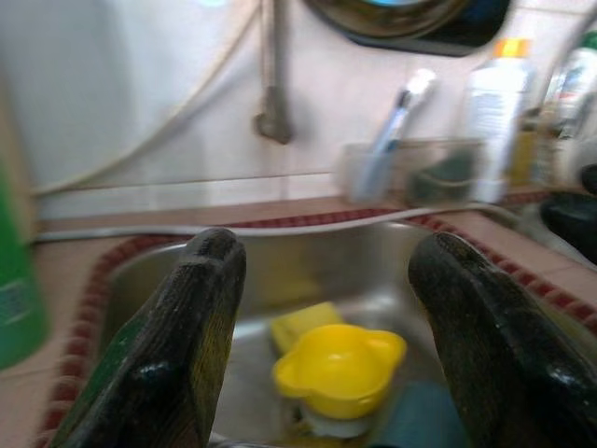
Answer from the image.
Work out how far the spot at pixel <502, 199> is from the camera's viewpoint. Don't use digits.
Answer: fifty-eight centimetres
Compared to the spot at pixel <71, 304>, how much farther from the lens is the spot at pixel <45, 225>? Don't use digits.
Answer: twelve centimetres
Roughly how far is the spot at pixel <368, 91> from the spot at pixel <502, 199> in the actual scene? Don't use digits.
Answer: twenty-seven centimetres
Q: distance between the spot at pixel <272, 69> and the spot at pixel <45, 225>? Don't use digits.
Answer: thirty-one centimetres
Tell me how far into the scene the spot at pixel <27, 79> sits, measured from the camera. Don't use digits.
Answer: thirty-nine centimetres
